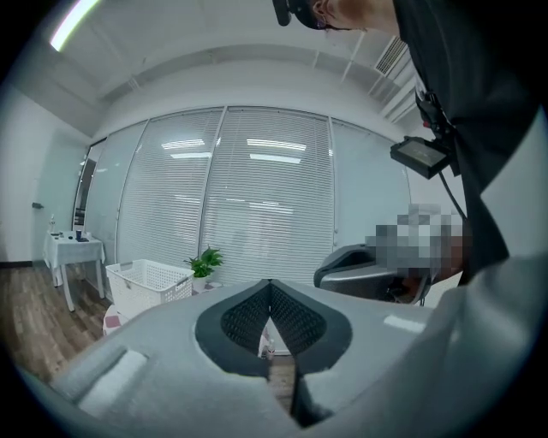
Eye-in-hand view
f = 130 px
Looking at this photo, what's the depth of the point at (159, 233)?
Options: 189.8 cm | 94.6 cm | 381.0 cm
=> 94.6 cm
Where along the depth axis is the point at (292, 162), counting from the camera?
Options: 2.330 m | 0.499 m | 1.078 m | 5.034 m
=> 1.078 m
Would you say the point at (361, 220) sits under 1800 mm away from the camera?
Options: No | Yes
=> Yes
